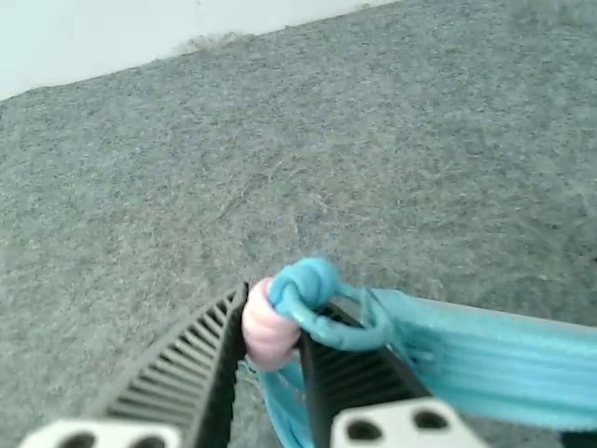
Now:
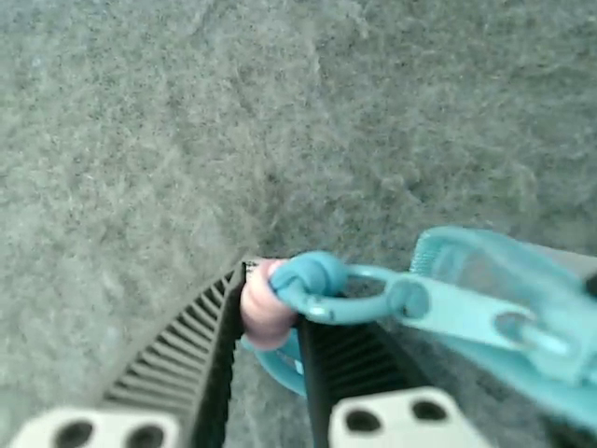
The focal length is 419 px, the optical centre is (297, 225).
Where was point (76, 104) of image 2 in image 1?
[140, 256]
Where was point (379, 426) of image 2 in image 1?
on the gripper
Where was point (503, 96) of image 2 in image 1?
[417, 238]
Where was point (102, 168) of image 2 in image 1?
[153, 295]
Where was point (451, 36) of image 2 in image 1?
[380, 206]
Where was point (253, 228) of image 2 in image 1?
hidden
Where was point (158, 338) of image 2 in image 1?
on the gripper
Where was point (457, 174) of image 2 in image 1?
[392, 287]
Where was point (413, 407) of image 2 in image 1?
on the gripper
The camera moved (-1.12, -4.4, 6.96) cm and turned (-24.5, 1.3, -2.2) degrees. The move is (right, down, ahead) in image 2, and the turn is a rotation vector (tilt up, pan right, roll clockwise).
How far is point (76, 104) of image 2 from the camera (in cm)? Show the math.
In image 1: (140, 256)
Lens distortion: small
With the camera's turn undone = (140, 256) rotated by (24.5, -1.3, 2.2) degrees = (121, 63)
Parallax in x = 121 - 76 = 45 px
Pixels from centre = 121 - 297 = -176 px
Depth = (focal length * move right - pixels from centre * move ahead) / parallax = (419 * (-1.12) - (-176) * 6.96) / 45 = (-469.28 - (-1224.96)) / 45 = 755.68 / 45 = 16.8 cm
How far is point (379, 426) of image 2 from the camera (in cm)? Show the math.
In image 1: it moves with the camera, so can't triangulate
Depth by eye ~ 6.7 cm
